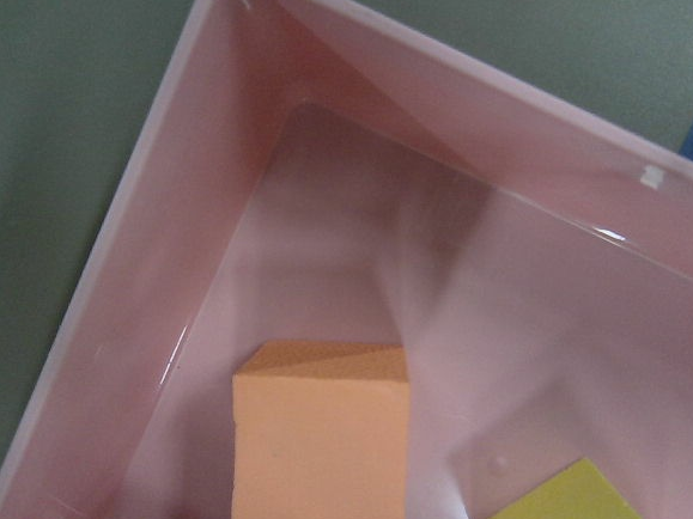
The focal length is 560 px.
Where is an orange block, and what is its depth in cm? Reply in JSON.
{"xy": [321, 405], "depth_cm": 19.3}
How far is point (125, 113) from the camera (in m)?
0.251
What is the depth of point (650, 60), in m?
0.237
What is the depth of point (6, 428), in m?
0.267
